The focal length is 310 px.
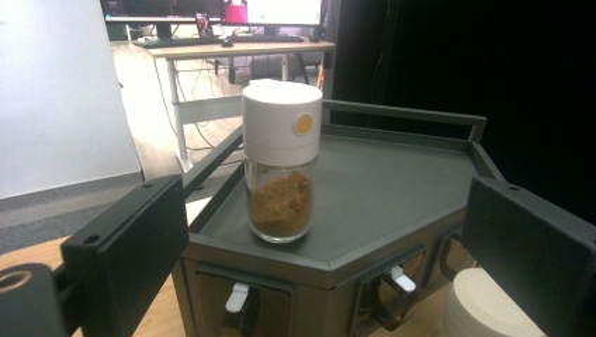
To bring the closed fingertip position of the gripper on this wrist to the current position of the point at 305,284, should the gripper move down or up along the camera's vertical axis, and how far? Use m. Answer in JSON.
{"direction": "down", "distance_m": 0.071}

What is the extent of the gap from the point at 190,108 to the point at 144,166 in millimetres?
484

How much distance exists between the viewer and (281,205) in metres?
0.23

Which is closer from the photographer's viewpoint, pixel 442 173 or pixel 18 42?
pixel 442 173

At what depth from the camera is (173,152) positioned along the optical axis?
7.085 ft

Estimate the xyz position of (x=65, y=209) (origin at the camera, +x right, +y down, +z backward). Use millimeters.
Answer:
(-1193, 209, -1555)

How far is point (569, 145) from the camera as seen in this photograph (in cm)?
83.3

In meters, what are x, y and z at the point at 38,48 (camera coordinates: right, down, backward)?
(-1.157, -0.540, -1.355)

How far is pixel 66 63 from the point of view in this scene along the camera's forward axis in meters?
1.43

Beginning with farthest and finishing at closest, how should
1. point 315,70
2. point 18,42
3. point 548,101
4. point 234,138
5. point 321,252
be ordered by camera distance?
point 315,70 > point 18,42 > point 548,101 > point 234,138 > point 321,252

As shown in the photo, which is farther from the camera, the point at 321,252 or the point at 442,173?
the point at 442,173

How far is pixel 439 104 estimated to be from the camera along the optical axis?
4.191 feet

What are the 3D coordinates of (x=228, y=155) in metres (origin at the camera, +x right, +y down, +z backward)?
(-0.067, -0.014, -0.296)

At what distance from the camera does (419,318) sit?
0.30 metres

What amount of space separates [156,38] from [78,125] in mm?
630

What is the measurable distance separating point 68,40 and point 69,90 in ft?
0.76

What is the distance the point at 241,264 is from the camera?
213 millimetres

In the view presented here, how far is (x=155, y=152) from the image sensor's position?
2150 millimetres

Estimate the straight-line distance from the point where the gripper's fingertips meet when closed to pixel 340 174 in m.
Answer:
0.25

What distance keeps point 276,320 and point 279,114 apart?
0.486ft

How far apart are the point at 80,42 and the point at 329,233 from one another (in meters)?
1.71

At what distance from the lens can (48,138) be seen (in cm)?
148.9

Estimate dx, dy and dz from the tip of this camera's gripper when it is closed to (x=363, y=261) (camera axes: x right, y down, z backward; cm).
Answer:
(3.7, 5.9, -10.5)

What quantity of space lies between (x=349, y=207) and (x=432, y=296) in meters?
0.14

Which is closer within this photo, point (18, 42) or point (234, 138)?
point (234, 138)

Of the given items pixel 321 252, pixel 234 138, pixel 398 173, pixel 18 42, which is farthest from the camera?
pixel 18 42

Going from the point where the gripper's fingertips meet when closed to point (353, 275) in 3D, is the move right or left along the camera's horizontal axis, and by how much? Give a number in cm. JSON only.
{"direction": "right", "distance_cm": 3.0}
